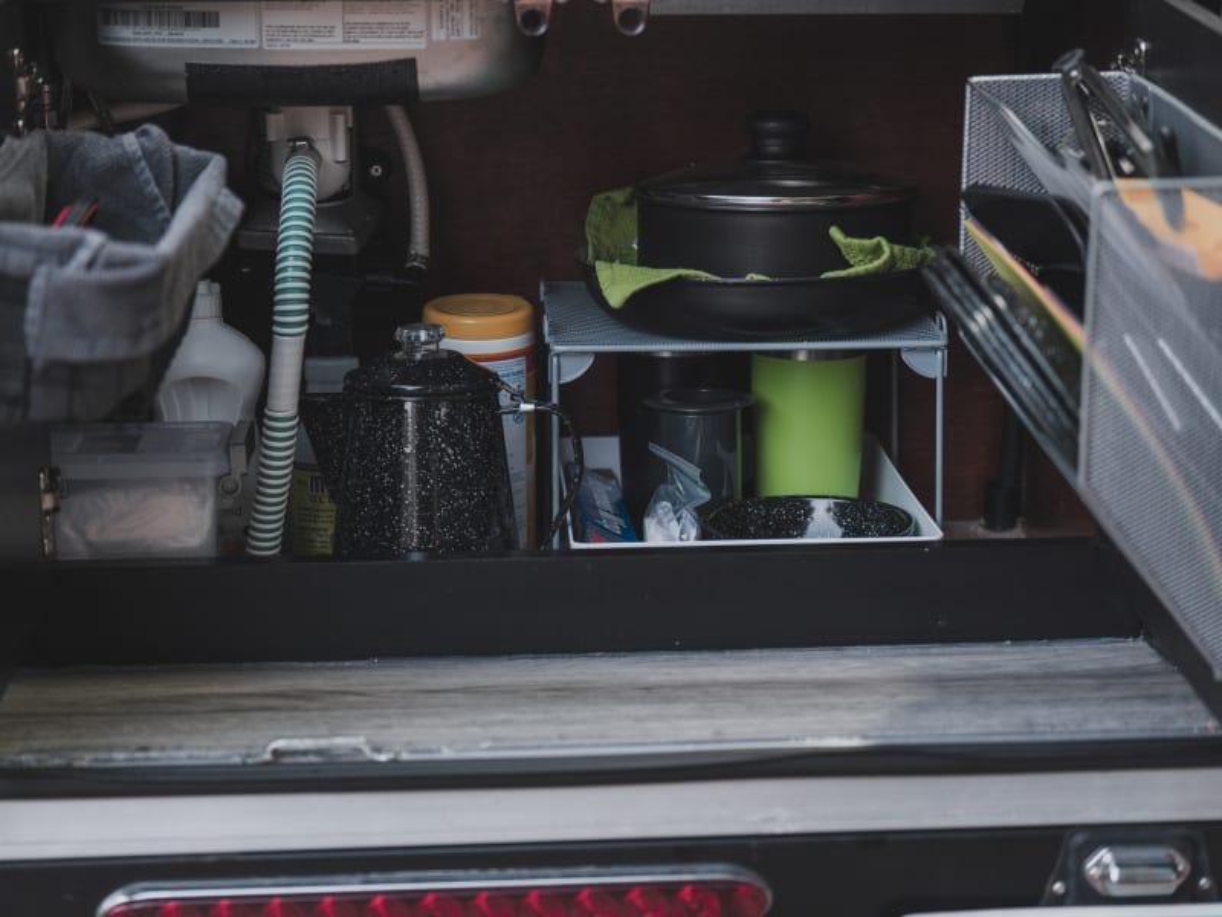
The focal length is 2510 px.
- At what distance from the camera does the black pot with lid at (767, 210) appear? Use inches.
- 83.8 inches
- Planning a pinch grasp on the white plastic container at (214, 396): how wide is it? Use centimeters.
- 9.4 centimeters
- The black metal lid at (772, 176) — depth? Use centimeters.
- 218.6 centimeters
